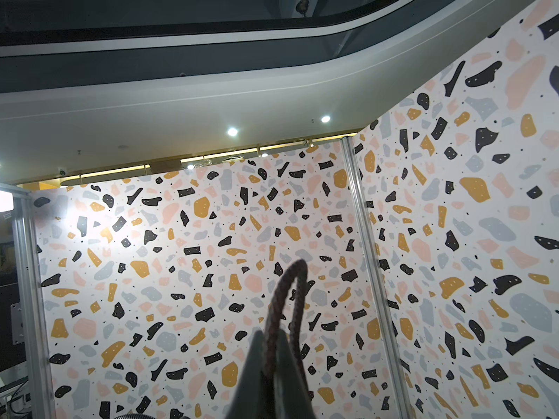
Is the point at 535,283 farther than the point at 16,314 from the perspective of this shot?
No

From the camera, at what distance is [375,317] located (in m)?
0.839

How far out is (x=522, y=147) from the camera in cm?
42.0

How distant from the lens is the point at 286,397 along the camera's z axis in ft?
0.205

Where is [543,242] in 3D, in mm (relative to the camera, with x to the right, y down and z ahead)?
(439, 51, 413)

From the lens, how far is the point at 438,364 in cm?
65.9

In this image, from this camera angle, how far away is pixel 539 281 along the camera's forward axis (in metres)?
0.427

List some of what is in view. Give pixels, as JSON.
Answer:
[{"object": "cable", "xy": [297, 279]}]

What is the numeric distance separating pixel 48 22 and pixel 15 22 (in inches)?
7.86

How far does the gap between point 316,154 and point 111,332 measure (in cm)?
84.8

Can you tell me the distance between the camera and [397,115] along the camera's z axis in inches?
25.59

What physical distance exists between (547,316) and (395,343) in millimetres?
470

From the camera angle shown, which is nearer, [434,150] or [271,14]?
[434,150]

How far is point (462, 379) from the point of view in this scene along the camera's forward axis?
23.51 inches

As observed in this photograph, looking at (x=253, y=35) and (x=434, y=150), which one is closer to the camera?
(x=434, y=150)

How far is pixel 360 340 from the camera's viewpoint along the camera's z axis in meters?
0.823

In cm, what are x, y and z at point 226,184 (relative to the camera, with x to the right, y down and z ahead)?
(-18.6, -8.0, 81.0)

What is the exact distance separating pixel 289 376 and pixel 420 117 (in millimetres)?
675
